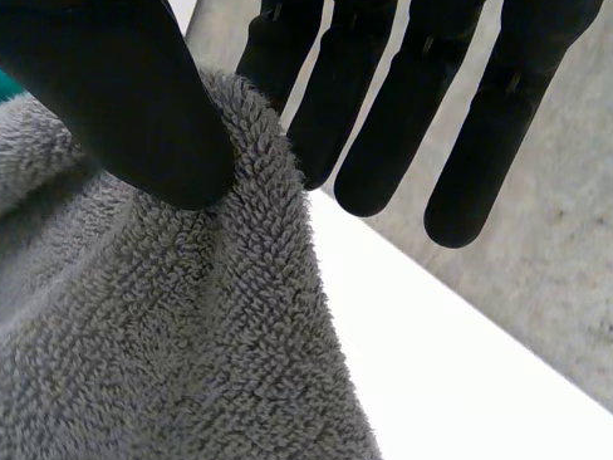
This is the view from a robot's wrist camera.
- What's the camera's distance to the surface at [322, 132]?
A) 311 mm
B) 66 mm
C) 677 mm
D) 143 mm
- D
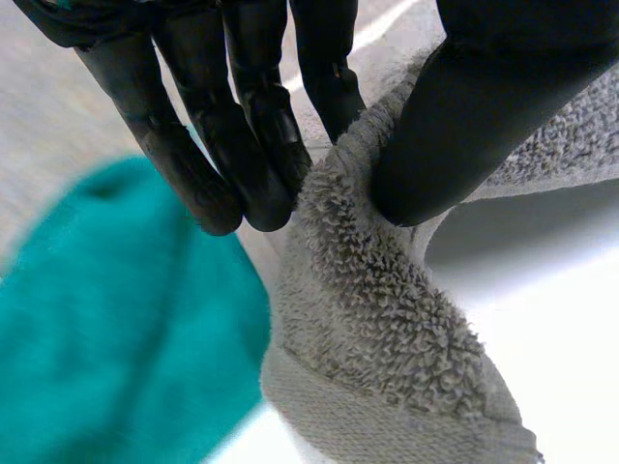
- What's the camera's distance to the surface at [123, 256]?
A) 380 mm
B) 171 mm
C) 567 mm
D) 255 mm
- D
